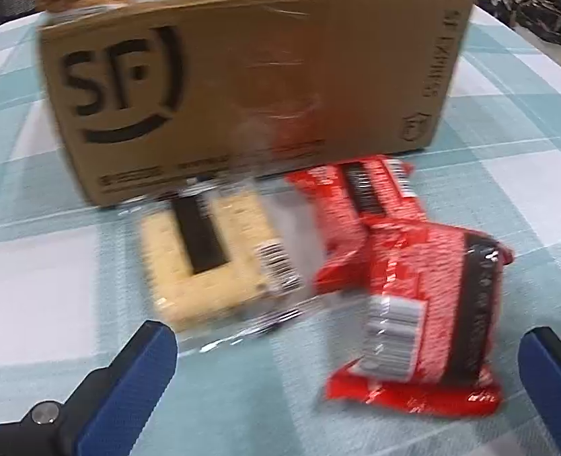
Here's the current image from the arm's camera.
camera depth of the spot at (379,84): 19.8 cm
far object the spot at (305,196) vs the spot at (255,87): the spot at (305,196)
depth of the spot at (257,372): 16.0 cm
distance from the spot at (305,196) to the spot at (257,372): 9.8 cm
